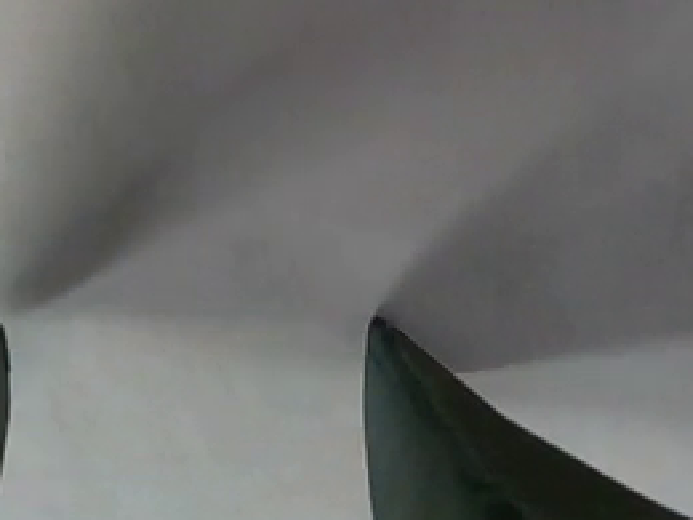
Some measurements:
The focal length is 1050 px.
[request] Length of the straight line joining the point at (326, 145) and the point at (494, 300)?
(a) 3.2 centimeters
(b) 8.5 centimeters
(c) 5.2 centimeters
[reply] (a) 3.2 centimeters
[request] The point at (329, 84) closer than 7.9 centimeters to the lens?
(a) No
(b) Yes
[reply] (a) No
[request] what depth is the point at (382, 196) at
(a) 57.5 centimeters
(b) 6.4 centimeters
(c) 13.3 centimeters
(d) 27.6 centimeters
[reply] (c) 13.3 centimeters
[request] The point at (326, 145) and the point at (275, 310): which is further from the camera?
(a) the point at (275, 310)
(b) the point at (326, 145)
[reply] (a) the point at (275, 310)
